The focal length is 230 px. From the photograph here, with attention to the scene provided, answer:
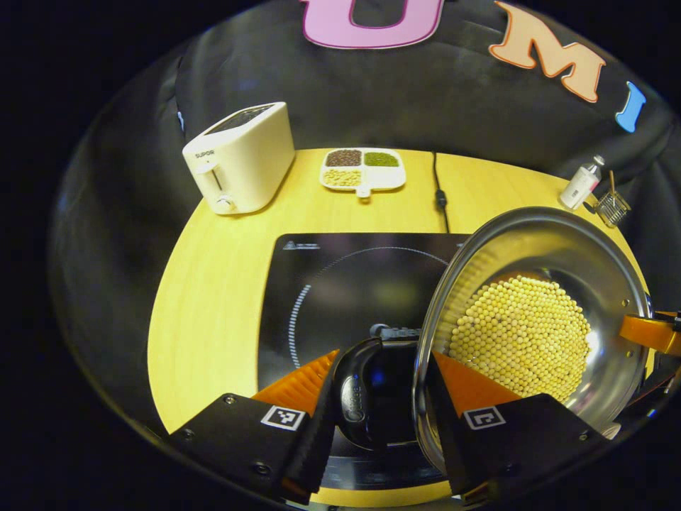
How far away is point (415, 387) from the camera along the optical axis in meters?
0.090

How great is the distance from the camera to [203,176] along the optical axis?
275 mm

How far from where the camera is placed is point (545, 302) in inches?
5.88

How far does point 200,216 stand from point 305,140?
0.289 metres

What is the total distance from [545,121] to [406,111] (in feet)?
1.137

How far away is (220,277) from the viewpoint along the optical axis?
0.287 metres

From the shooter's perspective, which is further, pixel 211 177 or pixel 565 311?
pixel 211 177

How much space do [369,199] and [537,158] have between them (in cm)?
50.8

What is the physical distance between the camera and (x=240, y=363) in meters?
0.216

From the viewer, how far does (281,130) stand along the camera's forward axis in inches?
13.82

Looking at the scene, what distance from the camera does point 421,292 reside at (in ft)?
0.696

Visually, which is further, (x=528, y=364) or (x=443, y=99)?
(x=443, y=99)

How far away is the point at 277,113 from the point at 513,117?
49.3cm

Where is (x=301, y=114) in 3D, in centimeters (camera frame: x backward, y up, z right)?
(-39.1, 33.5, -10.0)

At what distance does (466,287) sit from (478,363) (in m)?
0.075

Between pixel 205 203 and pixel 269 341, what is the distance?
13.50 inches

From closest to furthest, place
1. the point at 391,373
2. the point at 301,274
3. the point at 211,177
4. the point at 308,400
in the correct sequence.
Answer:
the point at 308,400 < the point at 391,373 < the point at 301,274 < the point at 211,177

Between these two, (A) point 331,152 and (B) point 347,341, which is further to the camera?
(A) point 331,152

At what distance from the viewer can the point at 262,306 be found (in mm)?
224

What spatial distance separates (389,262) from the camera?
0.235 metres

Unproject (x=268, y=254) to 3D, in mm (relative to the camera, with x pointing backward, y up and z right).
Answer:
(-305, 2, -101)

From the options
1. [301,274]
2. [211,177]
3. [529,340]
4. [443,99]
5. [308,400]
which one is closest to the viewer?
[308,400]

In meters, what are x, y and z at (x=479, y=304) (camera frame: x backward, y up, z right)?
(-0.167, -0.050, 0.120)
